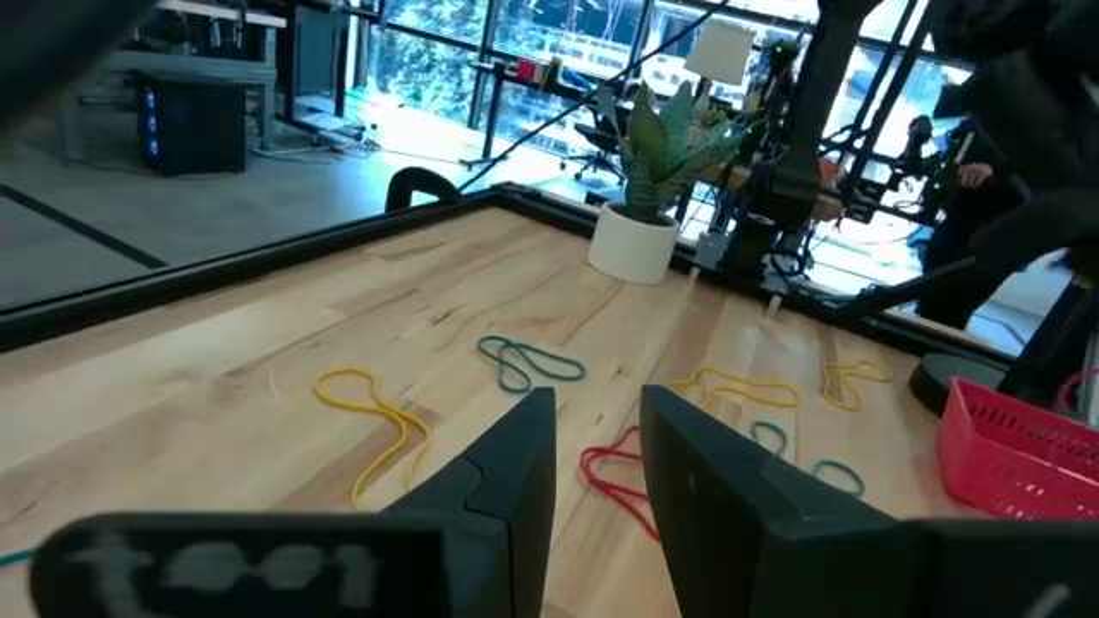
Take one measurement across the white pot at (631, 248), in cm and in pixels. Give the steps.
Real size ≈ 9.8 cm
Opposite edges: (594, 232), (671, 257)
Size in pixels = √((671 − 594)² + (257 − 232)²) = 81 px
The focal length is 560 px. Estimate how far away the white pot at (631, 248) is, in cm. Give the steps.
Distance = focal length × real size / size in pixels = 560 × 9.8 / 81 = 67.8 cm
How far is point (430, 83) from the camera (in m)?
4.07
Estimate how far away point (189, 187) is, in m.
2.93
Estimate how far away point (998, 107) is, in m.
0.38
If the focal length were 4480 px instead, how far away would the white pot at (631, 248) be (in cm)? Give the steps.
Distance = focal length × real size / size in pixels = 4480 × 9.8 / 81 = 542.0 cm
